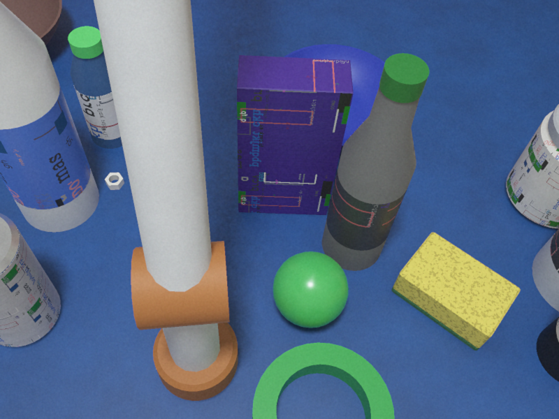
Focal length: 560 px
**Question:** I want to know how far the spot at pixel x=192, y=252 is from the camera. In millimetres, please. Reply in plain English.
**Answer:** 323 mm or so.

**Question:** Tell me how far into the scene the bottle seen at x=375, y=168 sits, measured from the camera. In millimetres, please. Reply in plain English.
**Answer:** The bottle seen at x=375, y=168 sits about 425 mm away.

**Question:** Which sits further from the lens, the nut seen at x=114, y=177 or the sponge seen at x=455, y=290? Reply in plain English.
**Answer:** The nut lies farther out.

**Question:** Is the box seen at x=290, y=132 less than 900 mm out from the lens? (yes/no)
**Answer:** yes

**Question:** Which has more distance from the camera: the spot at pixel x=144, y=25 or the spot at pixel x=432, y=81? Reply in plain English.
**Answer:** It's the spot at pixel x=432, y=81.

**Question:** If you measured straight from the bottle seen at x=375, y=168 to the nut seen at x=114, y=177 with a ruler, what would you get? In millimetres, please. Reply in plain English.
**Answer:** Roughly 297 mm in a straight line.

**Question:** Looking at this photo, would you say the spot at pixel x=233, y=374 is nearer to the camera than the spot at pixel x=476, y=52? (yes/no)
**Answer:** yes

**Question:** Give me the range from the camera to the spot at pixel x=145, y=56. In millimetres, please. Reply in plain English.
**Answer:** It's roughly 238 mm from the lens.

